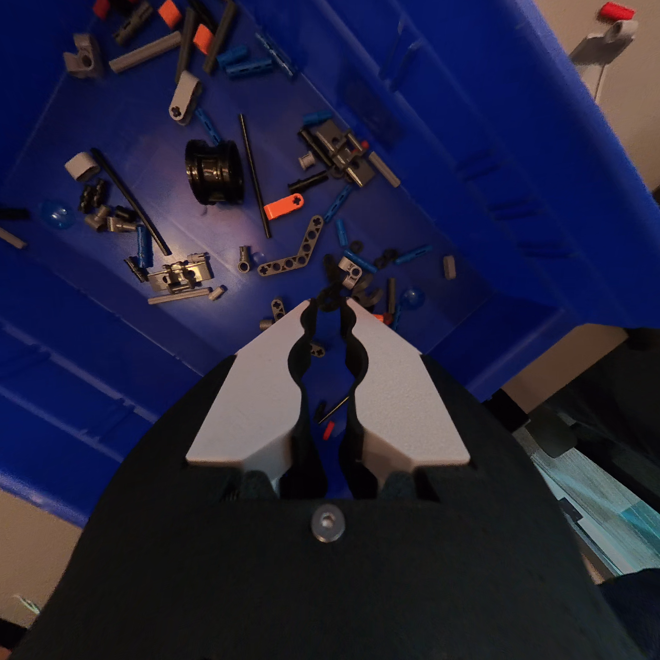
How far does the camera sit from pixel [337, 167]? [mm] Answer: 159mm
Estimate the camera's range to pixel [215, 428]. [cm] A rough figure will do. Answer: 7cm
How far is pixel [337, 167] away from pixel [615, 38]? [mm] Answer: 142mm
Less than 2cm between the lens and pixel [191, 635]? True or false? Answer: false
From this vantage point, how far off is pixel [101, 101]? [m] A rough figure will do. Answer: 0.15m
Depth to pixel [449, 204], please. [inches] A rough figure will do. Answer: 6in
